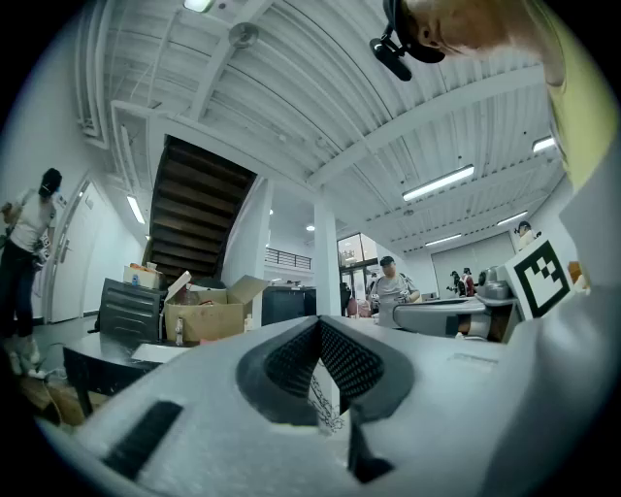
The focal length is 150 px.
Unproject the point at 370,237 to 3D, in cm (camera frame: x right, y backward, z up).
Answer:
(145.3, -364.2, 24.0)

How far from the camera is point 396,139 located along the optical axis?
1.420m

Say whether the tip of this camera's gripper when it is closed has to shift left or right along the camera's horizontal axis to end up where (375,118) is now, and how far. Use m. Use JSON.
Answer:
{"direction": "right", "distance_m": 0.656}

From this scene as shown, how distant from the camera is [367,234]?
3496 mm

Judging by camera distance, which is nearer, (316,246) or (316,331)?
(316,331)

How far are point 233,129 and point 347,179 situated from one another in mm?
1687

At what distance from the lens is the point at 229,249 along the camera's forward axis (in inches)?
96.37

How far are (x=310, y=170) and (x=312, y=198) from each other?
0.418 m

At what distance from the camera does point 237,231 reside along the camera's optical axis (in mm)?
2317

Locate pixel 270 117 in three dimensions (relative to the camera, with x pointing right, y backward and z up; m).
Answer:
(-0.460, -1.215, 1.358)

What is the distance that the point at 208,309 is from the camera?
0.802 metres

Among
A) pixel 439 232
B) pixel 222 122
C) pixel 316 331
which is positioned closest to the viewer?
pixel 316 331

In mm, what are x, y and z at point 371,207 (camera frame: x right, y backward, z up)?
(1171, -2834, 808)

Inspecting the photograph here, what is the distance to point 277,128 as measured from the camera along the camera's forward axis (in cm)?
134.3

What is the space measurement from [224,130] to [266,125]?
46.7cm

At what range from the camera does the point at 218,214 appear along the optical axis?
6.566 ft

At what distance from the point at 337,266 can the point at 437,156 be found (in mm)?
2173

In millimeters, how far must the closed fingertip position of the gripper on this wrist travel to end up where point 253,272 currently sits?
1420

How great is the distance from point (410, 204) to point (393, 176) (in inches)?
41.66

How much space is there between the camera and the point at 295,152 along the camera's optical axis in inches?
66.02

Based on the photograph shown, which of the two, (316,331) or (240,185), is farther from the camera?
(240,185)

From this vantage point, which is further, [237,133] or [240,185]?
[240,185]

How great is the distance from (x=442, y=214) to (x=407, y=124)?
2978mm

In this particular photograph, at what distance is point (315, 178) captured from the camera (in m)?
1.957

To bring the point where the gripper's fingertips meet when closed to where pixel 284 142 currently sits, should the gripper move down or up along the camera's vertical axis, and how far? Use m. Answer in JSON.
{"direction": "up", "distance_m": 1.235}

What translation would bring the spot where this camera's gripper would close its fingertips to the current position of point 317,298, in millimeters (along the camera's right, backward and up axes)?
(41, -1693, -609)

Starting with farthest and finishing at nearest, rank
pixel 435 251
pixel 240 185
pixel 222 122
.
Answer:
pixel 435 251, pixel 240 185, pixel 222 122
